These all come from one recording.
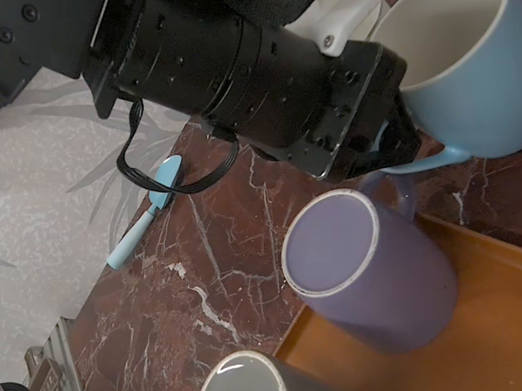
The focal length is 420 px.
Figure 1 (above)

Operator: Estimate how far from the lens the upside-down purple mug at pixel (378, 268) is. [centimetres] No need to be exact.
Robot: 27
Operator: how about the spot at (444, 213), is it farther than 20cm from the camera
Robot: yes
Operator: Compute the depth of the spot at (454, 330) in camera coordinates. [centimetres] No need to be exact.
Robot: 31
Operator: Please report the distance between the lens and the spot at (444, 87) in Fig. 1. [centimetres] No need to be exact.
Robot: 27
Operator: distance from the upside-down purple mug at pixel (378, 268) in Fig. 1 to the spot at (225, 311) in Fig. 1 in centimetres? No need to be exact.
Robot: 24
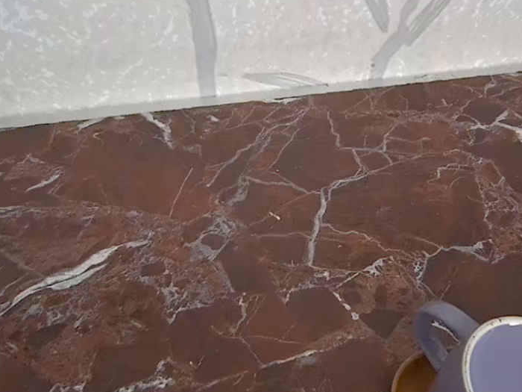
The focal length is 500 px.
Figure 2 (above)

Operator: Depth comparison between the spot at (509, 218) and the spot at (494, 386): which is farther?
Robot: spot at (509, 218)
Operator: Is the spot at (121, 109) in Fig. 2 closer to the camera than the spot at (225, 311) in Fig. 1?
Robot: no
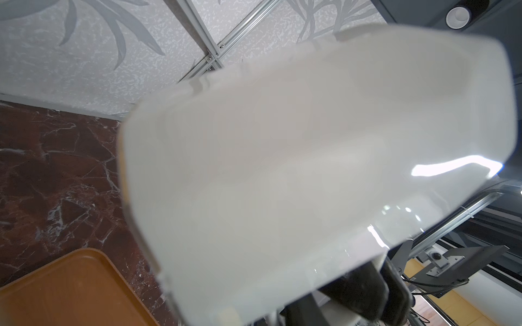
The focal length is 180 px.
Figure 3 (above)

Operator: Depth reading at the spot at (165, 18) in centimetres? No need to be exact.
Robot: 49
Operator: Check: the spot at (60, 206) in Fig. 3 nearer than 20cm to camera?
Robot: no
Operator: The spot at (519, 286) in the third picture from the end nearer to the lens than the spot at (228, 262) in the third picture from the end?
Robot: yes
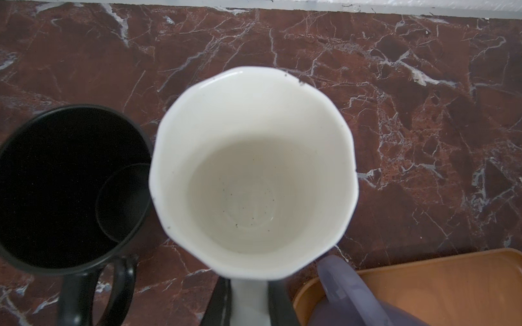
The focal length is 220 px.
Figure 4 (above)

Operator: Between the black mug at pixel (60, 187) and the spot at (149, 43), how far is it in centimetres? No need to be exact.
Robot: 17
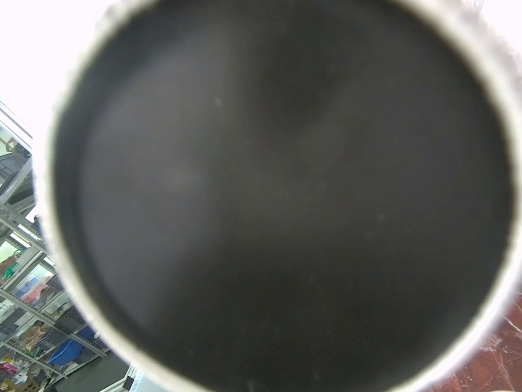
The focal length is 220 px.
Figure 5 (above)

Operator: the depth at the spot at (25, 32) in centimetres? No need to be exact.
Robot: 54
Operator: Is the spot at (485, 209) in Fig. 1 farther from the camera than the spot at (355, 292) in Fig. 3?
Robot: yes
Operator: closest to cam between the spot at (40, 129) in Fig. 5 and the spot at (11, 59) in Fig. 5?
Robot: spot at (40, 129) in Fig. 5
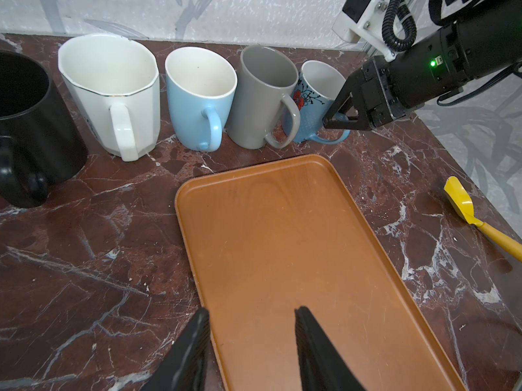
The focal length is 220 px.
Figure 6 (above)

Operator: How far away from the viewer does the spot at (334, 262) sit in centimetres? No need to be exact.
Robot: 31
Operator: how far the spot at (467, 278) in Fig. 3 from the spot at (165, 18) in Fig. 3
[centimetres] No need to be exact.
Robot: 106
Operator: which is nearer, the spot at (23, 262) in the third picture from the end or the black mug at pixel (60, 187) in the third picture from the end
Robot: spot at (23, 262) in the third picture from the end
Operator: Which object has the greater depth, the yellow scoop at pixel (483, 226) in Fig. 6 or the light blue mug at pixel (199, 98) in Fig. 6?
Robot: yellow scoop
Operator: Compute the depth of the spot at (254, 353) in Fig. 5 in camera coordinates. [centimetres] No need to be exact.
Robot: 7
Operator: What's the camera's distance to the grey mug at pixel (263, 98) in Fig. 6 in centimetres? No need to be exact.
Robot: 28
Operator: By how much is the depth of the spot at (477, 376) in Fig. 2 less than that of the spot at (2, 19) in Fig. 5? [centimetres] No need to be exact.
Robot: 27
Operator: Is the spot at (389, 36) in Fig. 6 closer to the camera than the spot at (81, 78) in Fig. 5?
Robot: no
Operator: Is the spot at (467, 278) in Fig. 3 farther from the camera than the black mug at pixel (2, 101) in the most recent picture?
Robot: yes
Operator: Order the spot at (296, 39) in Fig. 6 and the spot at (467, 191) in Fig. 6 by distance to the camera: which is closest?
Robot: spot at (467, 191) in Fig. 6
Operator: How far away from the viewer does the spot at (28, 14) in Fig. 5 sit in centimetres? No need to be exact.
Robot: 53
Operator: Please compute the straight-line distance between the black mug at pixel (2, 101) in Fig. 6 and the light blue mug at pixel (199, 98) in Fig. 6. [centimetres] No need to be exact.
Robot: 20
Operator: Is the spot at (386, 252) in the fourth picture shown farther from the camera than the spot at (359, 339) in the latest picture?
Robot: no
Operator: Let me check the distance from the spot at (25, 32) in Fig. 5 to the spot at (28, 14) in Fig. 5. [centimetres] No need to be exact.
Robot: 4
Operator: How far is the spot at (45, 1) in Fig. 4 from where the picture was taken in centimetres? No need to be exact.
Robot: 23
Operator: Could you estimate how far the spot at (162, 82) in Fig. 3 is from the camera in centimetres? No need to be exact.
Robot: 66
